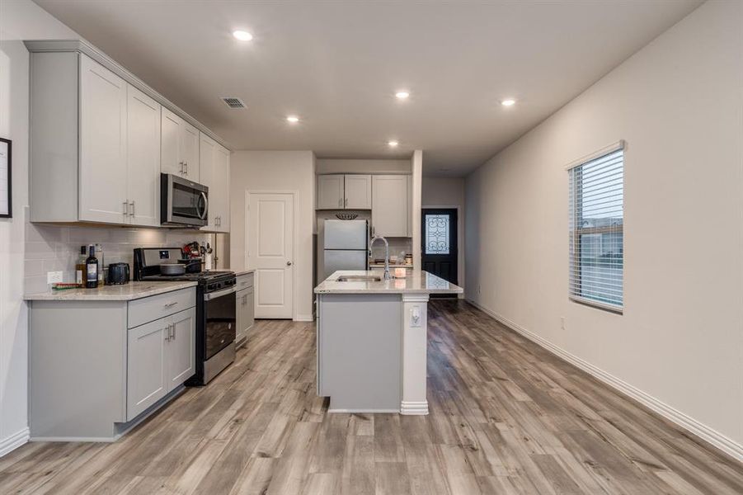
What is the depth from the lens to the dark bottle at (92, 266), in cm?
258.4
